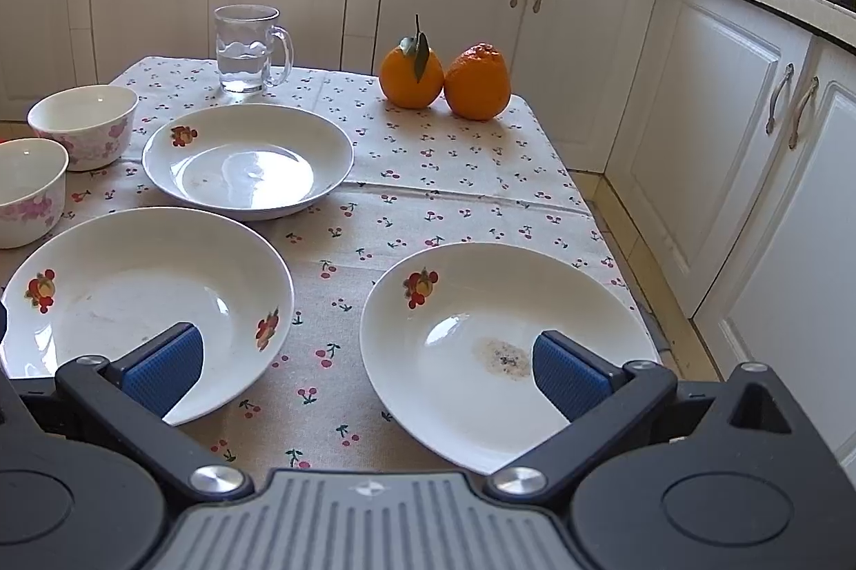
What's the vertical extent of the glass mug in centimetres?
9.4 centimeters
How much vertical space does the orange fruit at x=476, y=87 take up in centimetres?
8.5 centimeters
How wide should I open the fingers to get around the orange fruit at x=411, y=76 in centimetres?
7.8 centimeters
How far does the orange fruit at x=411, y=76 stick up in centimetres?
8.5 centimeters
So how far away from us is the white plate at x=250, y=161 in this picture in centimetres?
46.0 centimeters
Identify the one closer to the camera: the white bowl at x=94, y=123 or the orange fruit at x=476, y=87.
The white bowl
